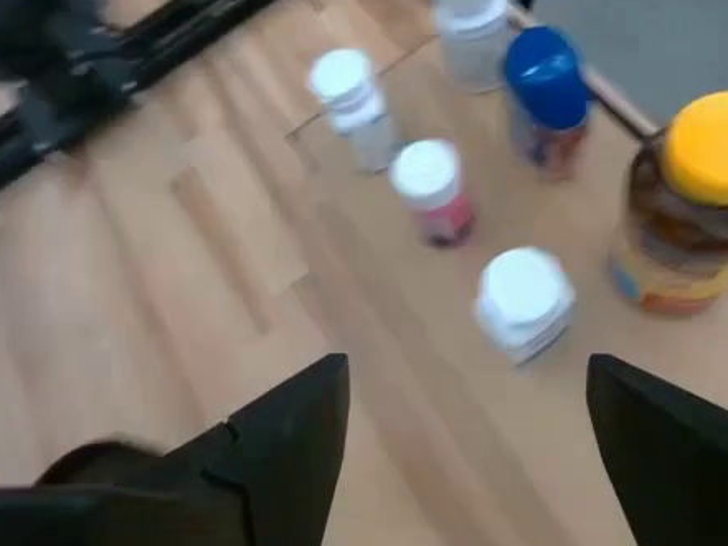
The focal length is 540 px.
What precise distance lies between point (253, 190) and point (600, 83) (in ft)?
1.04

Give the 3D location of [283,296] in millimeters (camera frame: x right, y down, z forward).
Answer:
(-65, 19, 456)

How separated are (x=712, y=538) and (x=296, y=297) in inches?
15.76

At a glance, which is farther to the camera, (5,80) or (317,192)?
(5,80)

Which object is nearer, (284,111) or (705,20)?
(284,111)

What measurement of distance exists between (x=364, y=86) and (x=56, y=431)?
0.38 m

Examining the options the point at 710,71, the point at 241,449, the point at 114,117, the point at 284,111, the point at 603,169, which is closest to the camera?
the point at 241,449

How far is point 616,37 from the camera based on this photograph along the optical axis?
140.4 centimetres

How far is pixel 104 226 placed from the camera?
55.1 centimetres

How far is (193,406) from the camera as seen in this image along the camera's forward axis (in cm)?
44.4

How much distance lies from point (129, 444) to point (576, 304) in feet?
0.95

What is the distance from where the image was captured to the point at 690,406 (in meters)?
0.07

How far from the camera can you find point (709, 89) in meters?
1.26

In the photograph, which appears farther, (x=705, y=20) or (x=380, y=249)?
(x=705, y=20)

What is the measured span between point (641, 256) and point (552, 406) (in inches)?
4.18

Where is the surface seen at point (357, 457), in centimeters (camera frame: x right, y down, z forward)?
(-0.4, 13.3, 38.6)

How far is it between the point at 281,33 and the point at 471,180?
0.31 metres

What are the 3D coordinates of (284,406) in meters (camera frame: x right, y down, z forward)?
(-0.011, 0.020, 0.081)

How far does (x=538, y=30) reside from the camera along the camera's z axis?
0.30 metres

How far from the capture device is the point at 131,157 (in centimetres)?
57.6

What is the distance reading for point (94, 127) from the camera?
1.991ft

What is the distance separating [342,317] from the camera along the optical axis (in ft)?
1.41

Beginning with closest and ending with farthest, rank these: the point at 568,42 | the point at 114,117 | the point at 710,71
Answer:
the point at 568,42 < the point at 114,117 < the point at 710,71
